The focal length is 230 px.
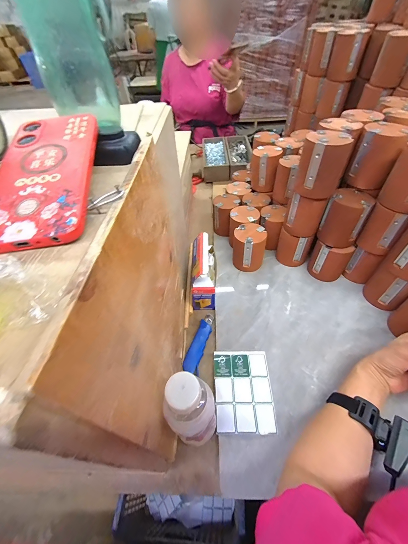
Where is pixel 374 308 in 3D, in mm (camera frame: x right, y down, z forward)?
(382, 82, 518)

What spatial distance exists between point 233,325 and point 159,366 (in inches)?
10.08

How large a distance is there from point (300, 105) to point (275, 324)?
0.81 metres

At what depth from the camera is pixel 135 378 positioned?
20.1cm

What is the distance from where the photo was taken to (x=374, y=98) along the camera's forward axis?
2.142ft

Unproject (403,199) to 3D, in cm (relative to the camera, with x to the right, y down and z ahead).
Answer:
(35.2, -12.8, 40.8)

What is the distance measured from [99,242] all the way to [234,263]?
0.50 meters

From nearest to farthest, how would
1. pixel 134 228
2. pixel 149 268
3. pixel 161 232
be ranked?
pixel 134 228 < pixel 149 268 < pixel 161 232

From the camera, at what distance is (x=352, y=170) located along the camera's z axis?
0.48 m

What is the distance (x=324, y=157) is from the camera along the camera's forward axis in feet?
1.34

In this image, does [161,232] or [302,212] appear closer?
[161,232]

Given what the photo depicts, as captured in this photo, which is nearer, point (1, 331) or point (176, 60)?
point (1, 331)

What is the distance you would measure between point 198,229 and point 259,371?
487 mm

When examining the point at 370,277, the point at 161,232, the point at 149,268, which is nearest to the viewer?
the point at 149,268

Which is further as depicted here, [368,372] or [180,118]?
[180,118]

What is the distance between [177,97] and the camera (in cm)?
114.2

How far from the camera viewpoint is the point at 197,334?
0.50 meters

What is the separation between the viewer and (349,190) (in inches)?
18.92

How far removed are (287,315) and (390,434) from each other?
244 millimetres

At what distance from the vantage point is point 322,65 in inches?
28.05

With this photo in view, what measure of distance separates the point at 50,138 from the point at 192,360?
16.00 inches

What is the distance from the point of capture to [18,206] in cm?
17.0

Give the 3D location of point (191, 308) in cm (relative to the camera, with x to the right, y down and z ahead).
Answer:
(-3.0, 8.5, 54.0)
